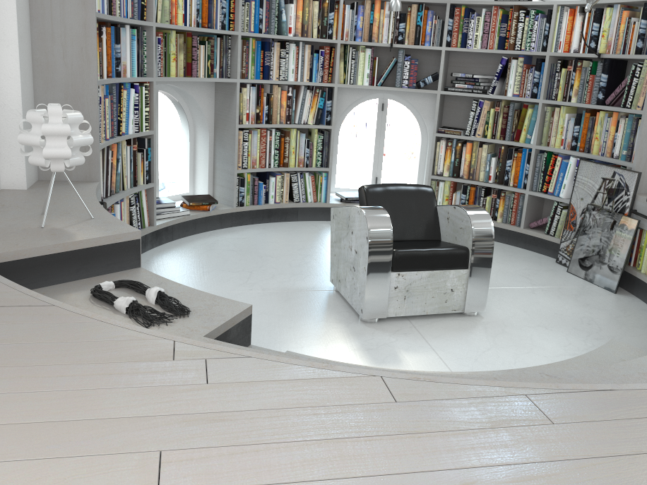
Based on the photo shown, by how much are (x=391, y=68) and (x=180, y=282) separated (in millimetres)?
2846

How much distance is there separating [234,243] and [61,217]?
2.23m

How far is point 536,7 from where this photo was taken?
524 cm

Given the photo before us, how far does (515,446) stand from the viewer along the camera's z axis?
1.38 m

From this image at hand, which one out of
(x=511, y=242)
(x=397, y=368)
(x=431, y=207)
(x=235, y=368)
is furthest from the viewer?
(x=511, y=242)

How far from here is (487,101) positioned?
5.46 meters

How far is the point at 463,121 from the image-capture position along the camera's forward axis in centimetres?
588

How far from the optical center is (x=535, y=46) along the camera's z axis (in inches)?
202

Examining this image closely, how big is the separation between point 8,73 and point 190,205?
2209mm

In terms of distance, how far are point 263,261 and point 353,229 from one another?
3.67 ft

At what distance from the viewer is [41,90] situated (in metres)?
3.53

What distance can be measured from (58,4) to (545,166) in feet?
12.7

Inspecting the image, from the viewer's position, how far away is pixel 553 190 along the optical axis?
522 centimetres

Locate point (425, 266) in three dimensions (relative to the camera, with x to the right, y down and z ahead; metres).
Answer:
(0.60, 0.14, 3.70)

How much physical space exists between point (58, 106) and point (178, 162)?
24302mm

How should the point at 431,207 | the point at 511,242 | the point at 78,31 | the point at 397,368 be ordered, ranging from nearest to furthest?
the point at 397,368
the point at 78,31
the point at 431,207
the point at 511,242

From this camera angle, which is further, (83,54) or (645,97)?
(645,97)

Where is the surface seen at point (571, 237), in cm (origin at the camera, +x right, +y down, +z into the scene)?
(197, -4, 498)

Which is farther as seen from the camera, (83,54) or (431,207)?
(431,207)

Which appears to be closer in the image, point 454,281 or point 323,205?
point 454,281

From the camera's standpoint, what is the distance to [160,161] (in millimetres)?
25666

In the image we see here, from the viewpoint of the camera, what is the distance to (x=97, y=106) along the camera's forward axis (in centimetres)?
361

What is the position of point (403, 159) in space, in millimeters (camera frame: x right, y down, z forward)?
(4111, -4275, 31986)
